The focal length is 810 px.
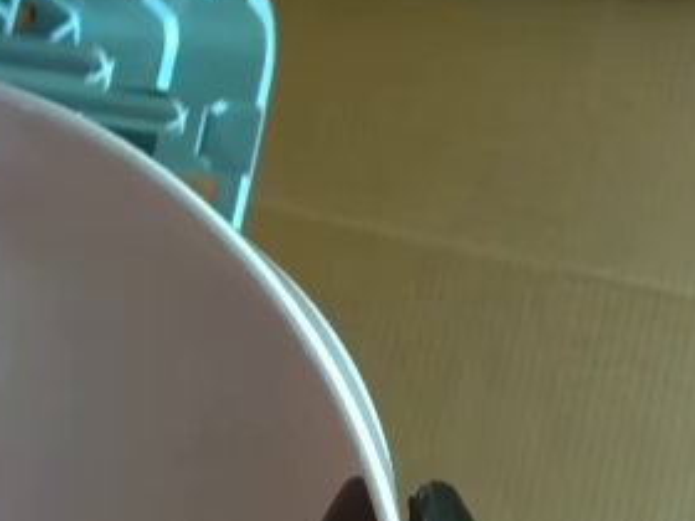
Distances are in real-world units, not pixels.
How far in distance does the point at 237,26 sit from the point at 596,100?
315 millimetres

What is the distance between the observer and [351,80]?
0.59 metres

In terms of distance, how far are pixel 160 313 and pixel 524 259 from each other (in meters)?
0.46

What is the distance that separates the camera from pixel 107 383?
12.7 cm

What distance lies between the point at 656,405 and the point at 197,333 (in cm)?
47.8

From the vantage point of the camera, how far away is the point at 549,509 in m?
0.54

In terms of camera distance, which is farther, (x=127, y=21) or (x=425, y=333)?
(x=425, y=333)

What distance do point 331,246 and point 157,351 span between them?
1.518 feet

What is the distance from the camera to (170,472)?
0.419 ft

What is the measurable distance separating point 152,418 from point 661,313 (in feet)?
1.55

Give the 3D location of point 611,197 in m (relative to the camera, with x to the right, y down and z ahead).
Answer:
(0.184, -0.044, 0.547)

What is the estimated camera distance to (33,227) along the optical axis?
0.12 metres

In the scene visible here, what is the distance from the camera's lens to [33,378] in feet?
0.43

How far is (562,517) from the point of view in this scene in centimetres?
53.4

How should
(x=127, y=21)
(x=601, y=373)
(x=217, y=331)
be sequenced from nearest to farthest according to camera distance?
1. (x=217, y=331)
2. (x=127, y=21)
3. (x=601, y=373)

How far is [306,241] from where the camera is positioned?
588 millimetres

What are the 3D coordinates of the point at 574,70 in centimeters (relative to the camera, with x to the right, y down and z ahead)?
(16.1, -13.5, 55.7)

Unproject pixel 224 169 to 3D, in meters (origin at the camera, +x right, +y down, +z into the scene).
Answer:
(-0.050, -0.038, 0.335)

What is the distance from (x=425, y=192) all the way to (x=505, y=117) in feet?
0.25

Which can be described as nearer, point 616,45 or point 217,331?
point 217,331

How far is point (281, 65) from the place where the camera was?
0.60m

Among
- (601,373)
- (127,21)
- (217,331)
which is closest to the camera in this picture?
(217,331)

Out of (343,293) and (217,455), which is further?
(343,293)
